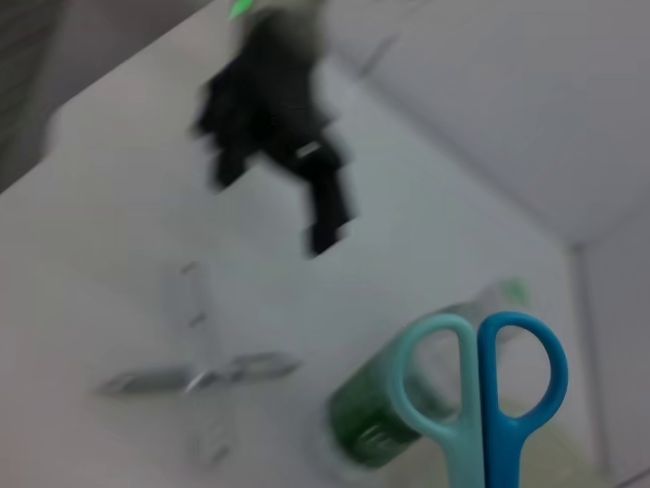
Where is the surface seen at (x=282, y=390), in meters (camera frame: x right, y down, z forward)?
(-0.030, 0.106, 0.447)

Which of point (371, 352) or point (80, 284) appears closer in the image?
point (80, 284)

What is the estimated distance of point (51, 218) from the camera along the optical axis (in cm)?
42.4

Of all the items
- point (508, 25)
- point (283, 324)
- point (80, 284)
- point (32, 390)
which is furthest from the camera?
point (508, 25)

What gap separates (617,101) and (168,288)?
0.614m

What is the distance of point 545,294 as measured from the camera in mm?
771

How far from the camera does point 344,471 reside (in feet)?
1.354

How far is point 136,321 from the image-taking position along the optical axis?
1.350ft

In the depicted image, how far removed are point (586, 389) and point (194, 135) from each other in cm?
49.8

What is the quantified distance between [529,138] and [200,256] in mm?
533

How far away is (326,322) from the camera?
51.7cm

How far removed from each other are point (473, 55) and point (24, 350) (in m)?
0.645

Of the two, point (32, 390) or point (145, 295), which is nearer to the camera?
point (32, 390)

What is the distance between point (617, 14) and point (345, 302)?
0.483 metres

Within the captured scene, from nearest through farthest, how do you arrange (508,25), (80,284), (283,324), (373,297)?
(80,284) → (283,324) → (373,297) → (508,25)

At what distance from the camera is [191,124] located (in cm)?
57.0

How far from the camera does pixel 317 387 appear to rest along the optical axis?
46.8 cm

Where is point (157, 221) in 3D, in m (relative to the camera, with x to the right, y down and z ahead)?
(-0.127, -0.017, 0.476)

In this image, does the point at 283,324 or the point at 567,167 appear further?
the point at 567,167

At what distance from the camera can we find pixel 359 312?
1.803 ft

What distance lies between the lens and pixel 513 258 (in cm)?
78.2

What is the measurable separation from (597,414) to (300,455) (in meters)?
0.391

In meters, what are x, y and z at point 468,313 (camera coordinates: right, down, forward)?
(0.082, 0.040, 0.354)
